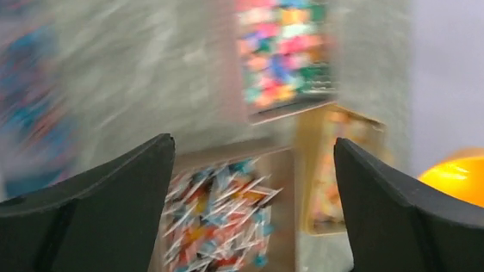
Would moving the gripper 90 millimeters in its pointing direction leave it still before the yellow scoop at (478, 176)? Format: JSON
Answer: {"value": false}
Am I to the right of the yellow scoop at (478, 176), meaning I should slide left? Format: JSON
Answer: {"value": false}
